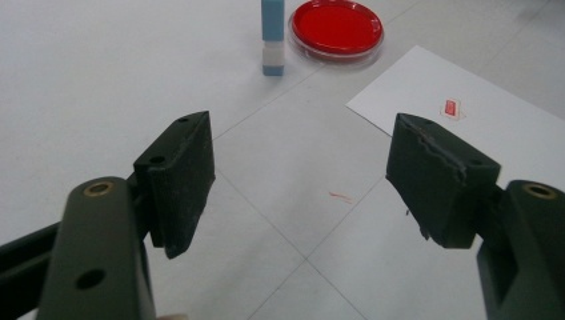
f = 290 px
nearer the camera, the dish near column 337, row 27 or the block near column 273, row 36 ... the block
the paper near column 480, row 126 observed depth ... 20.4 centimeters
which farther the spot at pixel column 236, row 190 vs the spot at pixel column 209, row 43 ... the spot at pixel column 209, row 43
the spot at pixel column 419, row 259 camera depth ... 15.1 centimeters
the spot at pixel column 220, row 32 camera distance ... 24.6 centimeters
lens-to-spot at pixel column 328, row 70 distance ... 22.7 centimeters
